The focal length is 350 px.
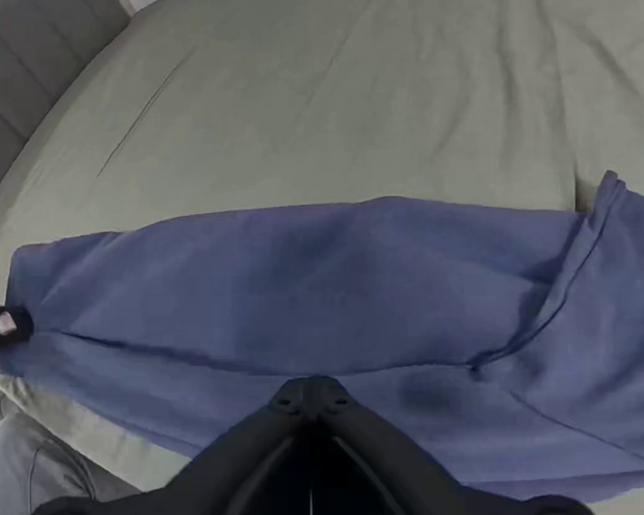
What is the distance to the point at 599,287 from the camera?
0.463 ft

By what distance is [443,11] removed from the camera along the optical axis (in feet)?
1.03

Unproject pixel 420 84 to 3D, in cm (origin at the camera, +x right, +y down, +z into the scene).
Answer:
(8.5, -14.5, 26.7)

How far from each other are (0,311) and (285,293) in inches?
11.60

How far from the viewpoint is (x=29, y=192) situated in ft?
1.48

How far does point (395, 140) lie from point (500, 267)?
0.13m

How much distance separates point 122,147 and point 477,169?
0.40 metres

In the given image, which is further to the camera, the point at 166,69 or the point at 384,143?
the point at 166,69

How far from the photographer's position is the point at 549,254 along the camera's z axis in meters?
0.16

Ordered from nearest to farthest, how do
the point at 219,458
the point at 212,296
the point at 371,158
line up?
the point at 219,458, the point at 212,296, the point at 371,158

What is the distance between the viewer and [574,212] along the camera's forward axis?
16.7 cm

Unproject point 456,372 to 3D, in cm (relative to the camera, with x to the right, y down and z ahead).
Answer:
(6.2, 5.4, 15.1)

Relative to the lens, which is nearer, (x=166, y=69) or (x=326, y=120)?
(x=326, y=120)

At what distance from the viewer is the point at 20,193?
0.47 m

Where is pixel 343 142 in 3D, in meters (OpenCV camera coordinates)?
(0.017, -0.089, 0.262)

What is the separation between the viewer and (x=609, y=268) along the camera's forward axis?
0.14 meters

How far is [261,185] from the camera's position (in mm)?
268

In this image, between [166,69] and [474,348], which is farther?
[166,69]

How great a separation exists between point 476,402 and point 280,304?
11.2cm

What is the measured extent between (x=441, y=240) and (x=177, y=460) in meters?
0.20

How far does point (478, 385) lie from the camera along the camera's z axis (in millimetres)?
145

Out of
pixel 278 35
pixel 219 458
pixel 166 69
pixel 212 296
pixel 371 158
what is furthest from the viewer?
pixel 166 69

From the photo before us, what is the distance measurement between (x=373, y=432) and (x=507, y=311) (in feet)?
0.36
